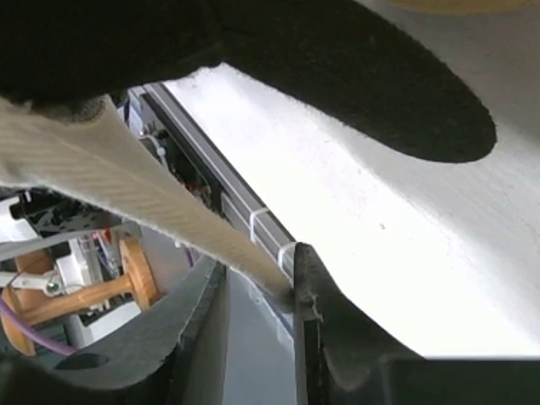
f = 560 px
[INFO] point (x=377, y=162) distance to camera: 24.6 centimeters.
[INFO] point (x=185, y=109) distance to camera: 47.8 centimeters.
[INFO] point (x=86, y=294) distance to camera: 108.0 centimeters.
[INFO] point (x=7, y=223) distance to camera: 47.5 centimeters.
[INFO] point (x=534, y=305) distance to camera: 18.7 centimeters.
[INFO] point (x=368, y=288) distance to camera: 28.8 centimeters.
